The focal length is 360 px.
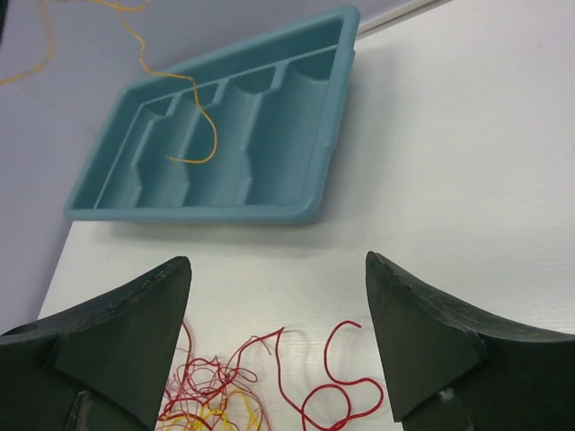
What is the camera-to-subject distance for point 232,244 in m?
0.497

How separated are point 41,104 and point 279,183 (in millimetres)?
653

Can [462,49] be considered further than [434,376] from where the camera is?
Yes

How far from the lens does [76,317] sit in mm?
84

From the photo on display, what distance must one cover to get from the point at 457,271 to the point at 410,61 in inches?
11.62

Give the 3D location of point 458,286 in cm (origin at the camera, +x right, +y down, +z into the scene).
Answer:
(15.6, 6.3, 32.5)

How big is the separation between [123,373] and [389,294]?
8.0 cm

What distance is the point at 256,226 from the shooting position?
48.7 centimetres

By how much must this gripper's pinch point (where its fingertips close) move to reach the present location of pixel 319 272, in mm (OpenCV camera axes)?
(40, 43, 258)

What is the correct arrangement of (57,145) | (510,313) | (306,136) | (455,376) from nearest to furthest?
(455,376)
(510,313)
(306,136)
(57,145)

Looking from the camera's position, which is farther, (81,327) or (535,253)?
(535,253)

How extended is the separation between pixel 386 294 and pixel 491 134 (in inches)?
13.03

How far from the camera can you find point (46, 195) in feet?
2.538

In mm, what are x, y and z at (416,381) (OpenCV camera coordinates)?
(33, 42, 92)

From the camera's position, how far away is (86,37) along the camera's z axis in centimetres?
62.2

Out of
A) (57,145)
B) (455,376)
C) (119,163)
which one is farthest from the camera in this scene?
(57,145)

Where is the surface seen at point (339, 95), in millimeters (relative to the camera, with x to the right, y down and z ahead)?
(54, -133, 385)

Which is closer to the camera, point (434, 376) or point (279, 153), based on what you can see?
point (434, 376)

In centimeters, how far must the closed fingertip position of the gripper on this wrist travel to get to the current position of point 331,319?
24.8

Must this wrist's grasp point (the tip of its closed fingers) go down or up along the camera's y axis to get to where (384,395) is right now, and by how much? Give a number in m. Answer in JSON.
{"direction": "down", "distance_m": 0.141}

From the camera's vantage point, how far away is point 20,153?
29.11 inches

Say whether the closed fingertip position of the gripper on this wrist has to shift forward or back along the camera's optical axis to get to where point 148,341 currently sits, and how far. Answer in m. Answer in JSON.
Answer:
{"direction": "back", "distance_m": 0.044}

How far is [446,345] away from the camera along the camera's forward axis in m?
0.073

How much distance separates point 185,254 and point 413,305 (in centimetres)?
48.7

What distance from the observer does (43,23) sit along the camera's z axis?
601 millimetres

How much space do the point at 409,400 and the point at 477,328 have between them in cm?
3.7

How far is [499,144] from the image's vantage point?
0.362 meters
